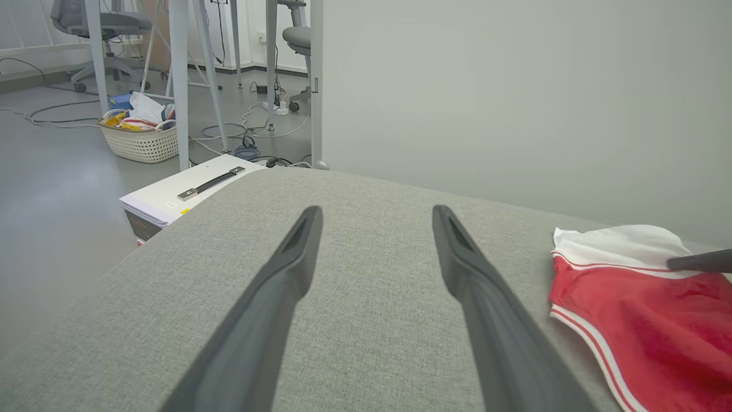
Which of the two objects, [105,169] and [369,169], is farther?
[105,169]

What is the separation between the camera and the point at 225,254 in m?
0.289

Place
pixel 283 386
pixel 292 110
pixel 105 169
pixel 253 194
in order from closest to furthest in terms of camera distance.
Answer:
pixel 283 386 < pixel 253 194 < pixel 105 169 < pixel 292 110

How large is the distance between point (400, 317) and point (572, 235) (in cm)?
24.2

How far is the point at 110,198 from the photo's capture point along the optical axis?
3.125ft

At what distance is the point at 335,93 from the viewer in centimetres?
65.2

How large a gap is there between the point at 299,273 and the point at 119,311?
25.3 cm

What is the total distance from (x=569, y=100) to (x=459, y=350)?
53.6 centimetres

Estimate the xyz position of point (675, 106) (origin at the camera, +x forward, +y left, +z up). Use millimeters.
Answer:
(475, -564, 163)

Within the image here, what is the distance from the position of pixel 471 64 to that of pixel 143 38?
2580mm

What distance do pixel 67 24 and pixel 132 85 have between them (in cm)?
48.0

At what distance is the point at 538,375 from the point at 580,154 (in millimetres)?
670

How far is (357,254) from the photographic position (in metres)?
0.295

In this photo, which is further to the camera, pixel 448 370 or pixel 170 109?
pixel 170 109

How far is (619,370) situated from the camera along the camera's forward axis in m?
0.200

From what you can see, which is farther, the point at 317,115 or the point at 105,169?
the point at 105,169

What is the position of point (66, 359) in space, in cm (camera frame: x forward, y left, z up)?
(19.3, 22.2, -12.2)

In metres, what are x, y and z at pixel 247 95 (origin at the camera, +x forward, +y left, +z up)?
(2.212, 0.933, 0.806)

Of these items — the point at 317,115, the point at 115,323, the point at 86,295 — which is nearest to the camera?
the point at 115,323

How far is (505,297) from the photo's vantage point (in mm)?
67

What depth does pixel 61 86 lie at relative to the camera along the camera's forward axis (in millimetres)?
1978

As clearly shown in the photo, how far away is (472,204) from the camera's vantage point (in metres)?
0.416

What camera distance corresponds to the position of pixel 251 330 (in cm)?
6.2
